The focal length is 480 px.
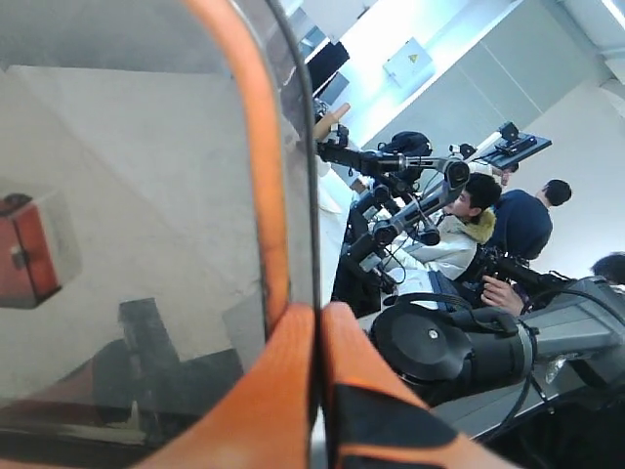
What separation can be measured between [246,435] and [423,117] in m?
5.55

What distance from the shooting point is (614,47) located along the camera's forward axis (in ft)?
16.24

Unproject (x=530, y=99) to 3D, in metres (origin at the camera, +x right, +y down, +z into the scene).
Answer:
(2.370, -1.219, 5.226)

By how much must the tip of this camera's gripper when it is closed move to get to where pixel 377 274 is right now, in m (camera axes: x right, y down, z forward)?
(0.213, 0.168, 1.432)

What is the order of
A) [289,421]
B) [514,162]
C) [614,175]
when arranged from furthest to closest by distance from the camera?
[614,175] → [514,162] → [289,421]

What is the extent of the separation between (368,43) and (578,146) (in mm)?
2490

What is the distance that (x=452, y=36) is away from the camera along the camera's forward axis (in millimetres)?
5317

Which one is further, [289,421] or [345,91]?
[345,91]

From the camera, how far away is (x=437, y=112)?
210.04 inches

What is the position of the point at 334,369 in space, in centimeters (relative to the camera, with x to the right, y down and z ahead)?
(0.4, 2.8, 8.6)

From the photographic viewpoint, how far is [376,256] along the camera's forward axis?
1.48 m

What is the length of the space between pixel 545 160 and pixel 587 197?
576mm

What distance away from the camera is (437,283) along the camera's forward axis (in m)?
1.82

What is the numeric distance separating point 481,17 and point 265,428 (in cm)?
591.1

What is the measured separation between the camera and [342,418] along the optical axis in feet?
0.23

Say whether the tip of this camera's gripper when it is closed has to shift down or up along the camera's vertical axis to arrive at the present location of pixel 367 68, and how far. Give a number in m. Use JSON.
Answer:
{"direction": "up", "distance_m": 1.624}

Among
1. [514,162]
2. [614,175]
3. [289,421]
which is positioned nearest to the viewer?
[289,421]

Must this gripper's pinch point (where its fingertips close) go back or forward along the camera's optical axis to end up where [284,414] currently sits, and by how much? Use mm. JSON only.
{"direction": "back", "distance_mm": 49}

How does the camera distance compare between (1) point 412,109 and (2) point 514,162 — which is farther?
(1) point 412,109

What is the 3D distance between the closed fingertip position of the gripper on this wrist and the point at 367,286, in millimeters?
1539

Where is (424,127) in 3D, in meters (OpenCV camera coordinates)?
(1.265, -0.945, 5.370)

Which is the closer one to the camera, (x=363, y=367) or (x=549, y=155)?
(x=363, y=367)

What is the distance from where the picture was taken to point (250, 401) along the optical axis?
2.94 inches

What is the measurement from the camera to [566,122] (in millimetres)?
5173

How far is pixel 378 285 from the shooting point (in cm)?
163.9

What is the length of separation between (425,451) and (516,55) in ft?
19.15

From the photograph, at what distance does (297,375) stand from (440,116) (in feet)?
18.22
